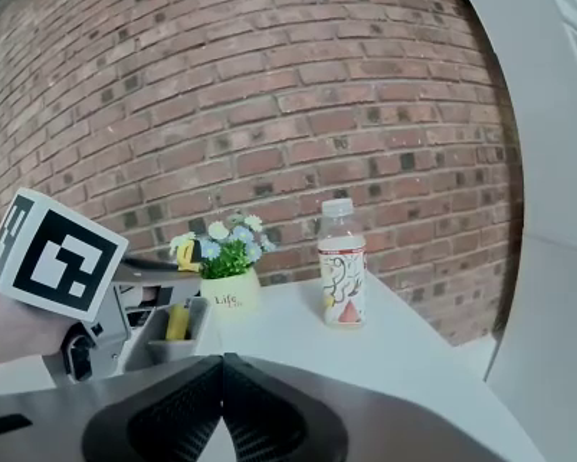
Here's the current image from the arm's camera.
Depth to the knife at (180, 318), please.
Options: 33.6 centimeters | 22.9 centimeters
22.9 centimeters
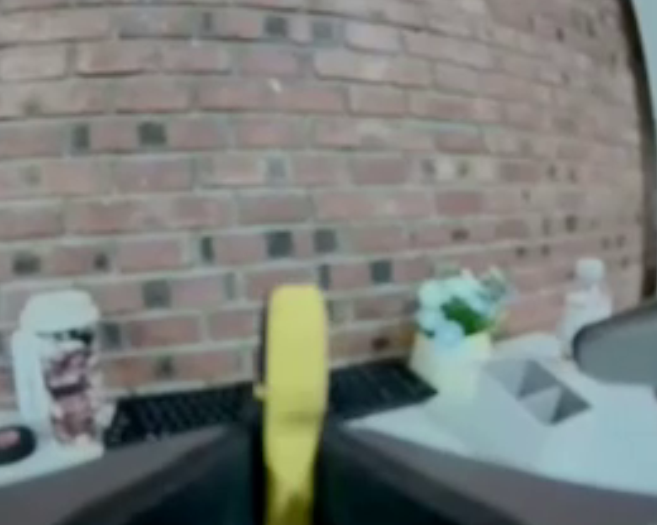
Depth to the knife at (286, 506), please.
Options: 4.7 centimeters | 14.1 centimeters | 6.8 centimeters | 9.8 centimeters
9.8 centimeters
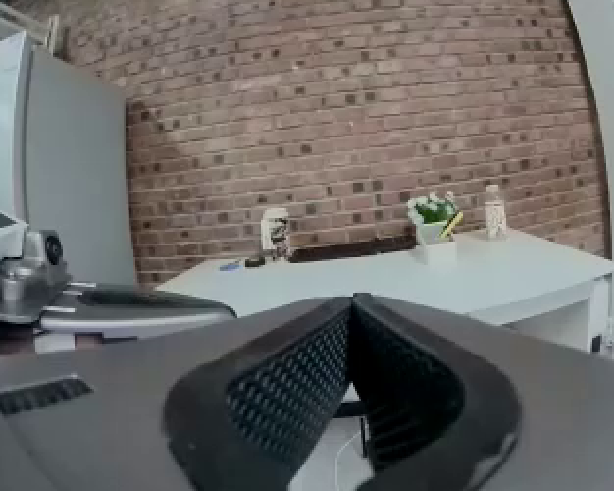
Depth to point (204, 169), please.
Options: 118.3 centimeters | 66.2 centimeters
118.3 centimeters
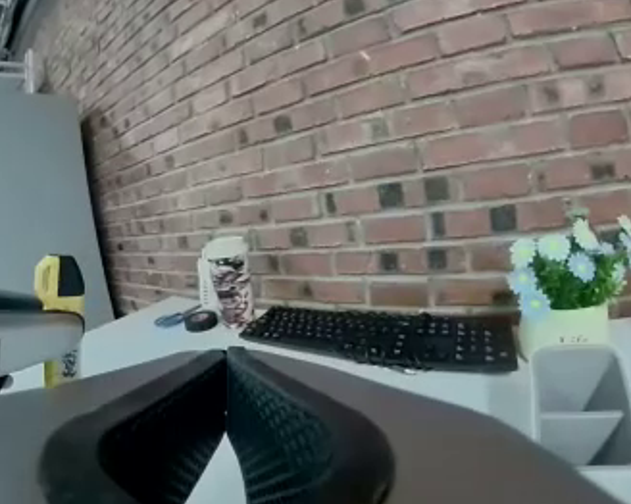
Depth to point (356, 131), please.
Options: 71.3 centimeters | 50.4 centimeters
50.4 centimeters
